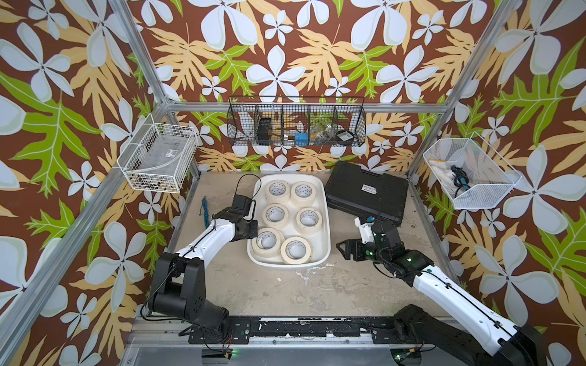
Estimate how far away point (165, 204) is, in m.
0.979
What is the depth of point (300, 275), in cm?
88.2
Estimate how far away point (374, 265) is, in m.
0.700
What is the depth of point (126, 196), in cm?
74.3
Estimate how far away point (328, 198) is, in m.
1.035
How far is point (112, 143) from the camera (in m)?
0.683
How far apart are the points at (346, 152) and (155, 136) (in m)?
0.868
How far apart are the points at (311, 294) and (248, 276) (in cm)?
25.1
